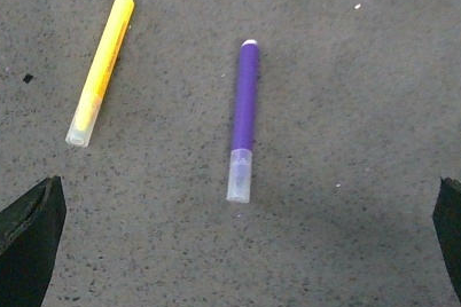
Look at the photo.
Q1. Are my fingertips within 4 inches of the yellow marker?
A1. Nope.

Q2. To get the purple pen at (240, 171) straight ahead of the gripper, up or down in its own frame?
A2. down

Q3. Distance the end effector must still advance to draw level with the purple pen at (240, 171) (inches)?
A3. 6.9

